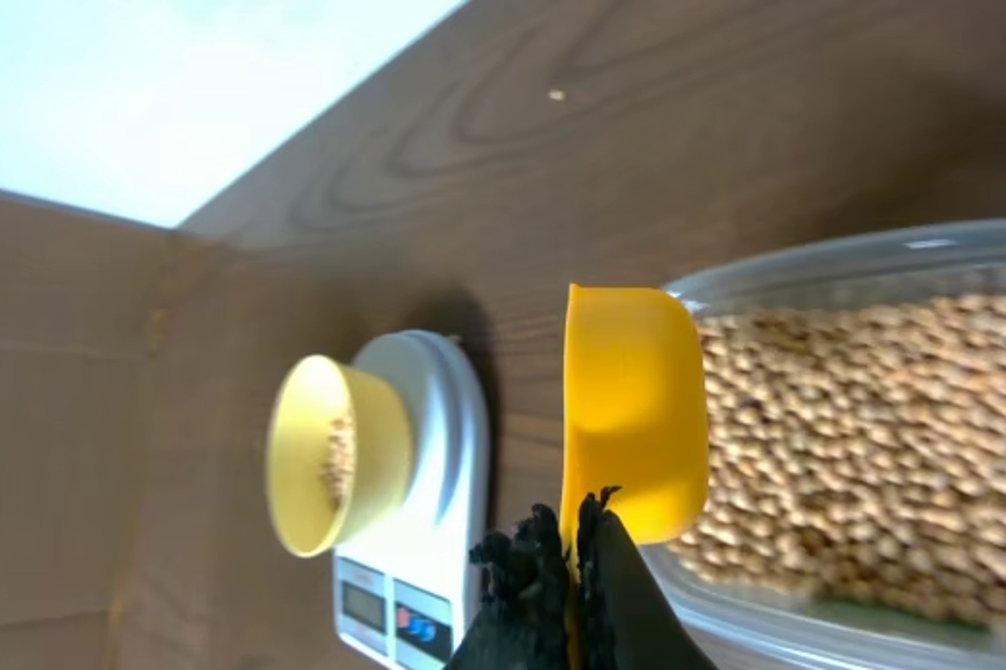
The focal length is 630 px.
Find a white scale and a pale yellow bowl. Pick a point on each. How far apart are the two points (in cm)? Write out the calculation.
White scale: pixel (406, 576), depth ~ 39.7 cm
Pale yellow bowl: pixel (311, 383), depth ~ 41.1 cm
Gap in the image plane ~ 13.8 cm
Depth gap = 41.1 - 39.7 = 1.4 cm
Straight-line distance = sqrt(gap in the image plane**2 + depth gap**2) = sqrt(13.8**2 + 1.4**2) = 13.9 cm
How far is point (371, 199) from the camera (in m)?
0.545
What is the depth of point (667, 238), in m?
0.314
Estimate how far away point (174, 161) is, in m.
0.782
